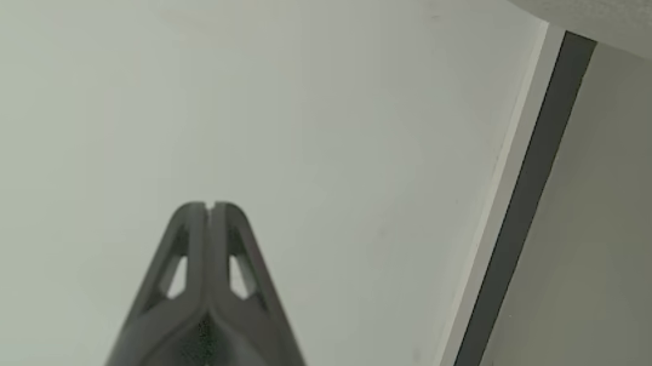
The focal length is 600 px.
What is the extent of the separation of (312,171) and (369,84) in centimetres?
12.2

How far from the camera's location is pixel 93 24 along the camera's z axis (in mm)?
596

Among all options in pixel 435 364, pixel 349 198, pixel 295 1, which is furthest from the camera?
pixel 435 364

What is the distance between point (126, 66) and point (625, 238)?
57.8 cm

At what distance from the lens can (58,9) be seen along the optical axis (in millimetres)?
581

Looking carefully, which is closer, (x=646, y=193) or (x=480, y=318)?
(x=646, y=193)

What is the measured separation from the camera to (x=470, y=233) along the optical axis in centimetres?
80.5

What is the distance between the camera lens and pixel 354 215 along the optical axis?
757 mm

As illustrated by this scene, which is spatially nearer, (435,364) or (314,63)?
(314,63)

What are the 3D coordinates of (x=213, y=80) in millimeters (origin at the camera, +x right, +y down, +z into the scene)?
(-127, -115, 649)

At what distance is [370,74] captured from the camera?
68.9cm

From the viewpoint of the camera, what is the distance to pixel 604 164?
0.74 m

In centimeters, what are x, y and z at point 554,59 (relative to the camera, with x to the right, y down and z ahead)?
(25.5, -14.1, 72.5)

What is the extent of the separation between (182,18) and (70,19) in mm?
119

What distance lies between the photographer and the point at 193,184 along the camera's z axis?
69.2 centimetres

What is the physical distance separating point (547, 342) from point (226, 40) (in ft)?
1.83

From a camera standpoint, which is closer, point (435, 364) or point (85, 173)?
point (85, 173)

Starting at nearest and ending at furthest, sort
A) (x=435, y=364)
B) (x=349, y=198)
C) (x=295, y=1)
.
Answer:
(x=295, y=1), (x=349, y=198), (x=435, y=364)

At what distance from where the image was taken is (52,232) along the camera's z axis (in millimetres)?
678

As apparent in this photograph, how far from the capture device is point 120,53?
2.015 ft

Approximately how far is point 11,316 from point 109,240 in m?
0.18

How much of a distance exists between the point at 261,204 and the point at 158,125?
0.524ft

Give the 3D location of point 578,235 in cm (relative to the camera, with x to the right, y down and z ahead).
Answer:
(29.9, 6.4, 77.2)
